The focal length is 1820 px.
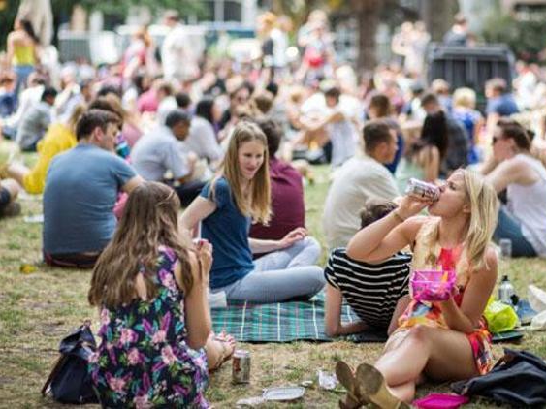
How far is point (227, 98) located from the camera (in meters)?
29.1

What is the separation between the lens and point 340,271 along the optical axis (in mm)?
10691

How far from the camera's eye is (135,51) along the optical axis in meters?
37.0

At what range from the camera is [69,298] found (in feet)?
41.3

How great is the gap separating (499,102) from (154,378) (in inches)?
889

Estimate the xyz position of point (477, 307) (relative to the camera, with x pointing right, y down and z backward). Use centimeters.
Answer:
(100, 50, -888)

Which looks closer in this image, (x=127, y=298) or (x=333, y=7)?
(x=127, y=298)

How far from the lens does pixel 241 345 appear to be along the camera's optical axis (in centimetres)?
1067

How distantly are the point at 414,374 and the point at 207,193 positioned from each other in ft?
10.4

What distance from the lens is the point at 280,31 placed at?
4218cm

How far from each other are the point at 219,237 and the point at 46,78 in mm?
18432

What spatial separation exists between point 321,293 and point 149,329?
5192mm

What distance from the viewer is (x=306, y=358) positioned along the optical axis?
33.5ft

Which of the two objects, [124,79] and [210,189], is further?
[124,79]

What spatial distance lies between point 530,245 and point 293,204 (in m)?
2.55

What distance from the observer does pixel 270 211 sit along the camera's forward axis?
39.8 ft

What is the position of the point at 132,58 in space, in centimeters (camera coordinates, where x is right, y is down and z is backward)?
(-287, -298, -3716)

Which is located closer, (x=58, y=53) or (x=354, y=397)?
(x=354, y=397)

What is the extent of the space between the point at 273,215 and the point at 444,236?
482 cm

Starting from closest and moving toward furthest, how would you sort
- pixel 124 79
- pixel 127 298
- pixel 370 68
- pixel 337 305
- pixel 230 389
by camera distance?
pixel 127 298
pixel 230 389
pixel 337 305
pixel 124 79
pixel 370 68

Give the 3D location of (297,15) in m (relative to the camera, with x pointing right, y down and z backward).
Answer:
(0.72, -5.62, -54.24)

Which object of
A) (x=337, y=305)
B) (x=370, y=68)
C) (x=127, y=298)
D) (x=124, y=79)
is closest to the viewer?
(x=127, y=298)

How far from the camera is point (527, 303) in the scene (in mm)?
12317
